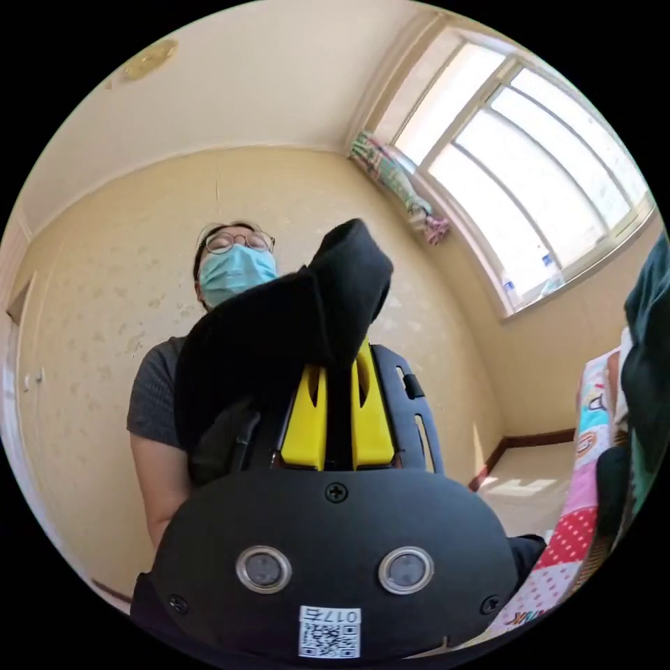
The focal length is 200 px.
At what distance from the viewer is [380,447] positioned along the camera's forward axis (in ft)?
0.200

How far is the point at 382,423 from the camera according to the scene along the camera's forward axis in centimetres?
6.9

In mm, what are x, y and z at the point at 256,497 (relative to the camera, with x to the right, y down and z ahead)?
(-22, 43, 41)

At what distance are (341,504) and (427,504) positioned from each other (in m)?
0.024

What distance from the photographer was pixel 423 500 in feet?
0.133

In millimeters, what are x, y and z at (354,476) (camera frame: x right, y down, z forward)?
(5, 38, 48)

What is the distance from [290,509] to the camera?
0.130 feet

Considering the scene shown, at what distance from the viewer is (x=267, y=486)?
4.5cm

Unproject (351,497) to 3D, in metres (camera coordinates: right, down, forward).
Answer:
(0.004, 0.041, 0.043)

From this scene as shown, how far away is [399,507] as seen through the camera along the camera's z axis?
0.040 m

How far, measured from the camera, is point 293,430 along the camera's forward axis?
0.219ft

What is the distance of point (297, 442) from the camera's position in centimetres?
6.3

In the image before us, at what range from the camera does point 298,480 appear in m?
0.047
